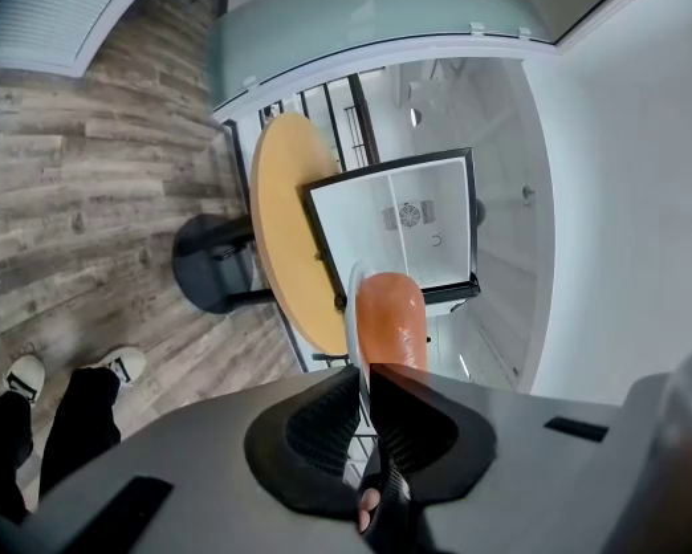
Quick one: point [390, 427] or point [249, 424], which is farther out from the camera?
point [390, 427]
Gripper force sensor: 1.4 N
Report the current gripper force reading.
1.4 N
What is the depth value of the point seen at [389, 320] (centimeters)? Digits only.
11.8
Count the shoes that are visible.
Two shoes.
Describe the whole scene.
The view is turned sideways and shows an indoor space with a plank floor, pale walls and glass panels. A rounded table on a dark base stands near a black-framed panel with a pale face, and a shiny orange rounded object is just beyond the gripper jaws. Part of a person's legs and feet can be seen at the left edge.
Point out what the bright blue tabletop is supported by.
The tabletop is yellow-orange rather than blue, and it is supported by a black base.
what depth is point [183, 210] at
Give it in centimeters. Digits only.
82.9
